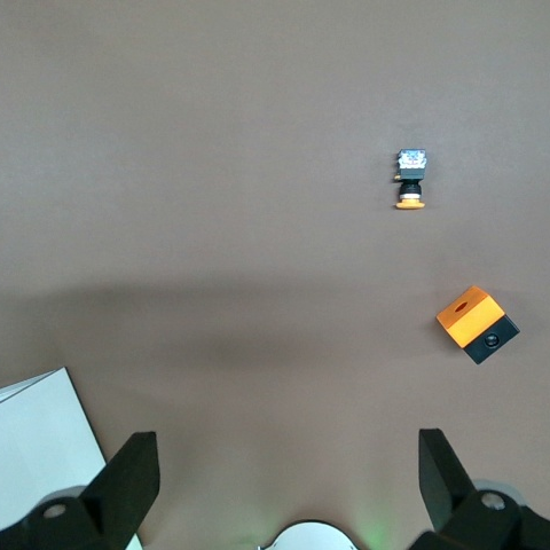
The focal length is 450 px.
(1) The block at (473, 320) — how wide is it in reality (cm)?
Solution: Looks like 7.0 cm.
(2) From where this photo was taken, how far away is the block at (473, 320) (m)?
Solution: It's roughly 0.571 m from the lens.
